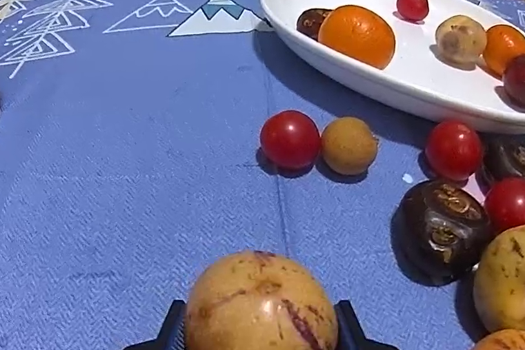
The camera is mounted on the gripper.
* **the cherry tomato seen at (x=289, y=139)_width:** 3 centimetres.
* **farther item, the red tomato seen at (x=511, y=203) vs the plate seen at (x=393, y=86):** The plate.
